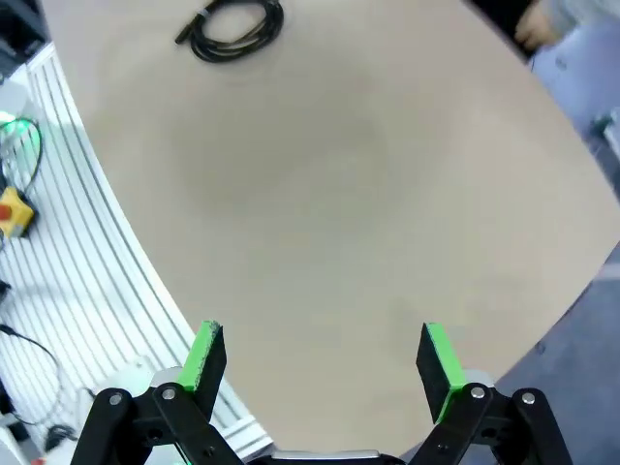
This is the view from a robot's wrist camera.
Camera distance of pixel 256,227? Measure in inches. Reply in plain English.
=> Along the camera's viewing axis, pixel 256,227 is 15.8 inches out.
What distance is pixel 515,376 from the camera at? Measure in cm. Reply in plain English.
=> The distance between the lens and pixel 515,376 is 120.7 centimeters.
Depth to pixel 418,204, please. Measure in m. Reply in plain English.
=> Pixel 418,204 lies at roughly 0.399 meters from the camera.
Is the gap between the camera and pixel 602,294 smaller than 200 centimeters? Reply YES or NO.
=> YES
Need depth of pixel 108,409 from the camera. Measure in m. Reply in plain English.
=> From the lens, pixel 108,409 is about 0.081 meters away.
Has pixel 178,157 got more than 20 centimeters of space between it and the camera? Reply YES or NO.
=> YES
